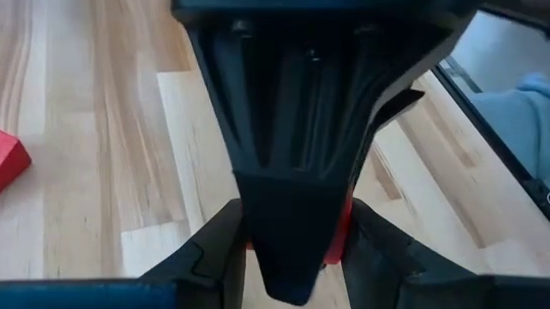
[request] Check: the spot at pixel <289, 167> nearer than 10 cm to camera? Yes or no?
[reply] Yes
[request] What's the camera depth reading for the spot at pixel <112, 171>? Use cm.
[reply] 23.2
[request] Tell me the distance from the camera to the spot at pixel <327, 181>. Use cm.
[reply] 7.4
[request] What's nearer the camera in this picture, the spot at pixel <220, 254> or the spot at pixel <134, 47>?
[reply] spot at pixel <220, 254>
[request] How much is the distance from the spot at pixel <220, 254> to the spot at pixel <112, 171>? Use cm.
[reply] 19.5
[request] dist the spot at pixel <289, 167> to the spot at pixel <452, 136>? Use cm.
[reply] 32.8
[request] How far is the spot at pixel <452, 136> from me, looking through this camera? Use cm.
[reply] 34.9
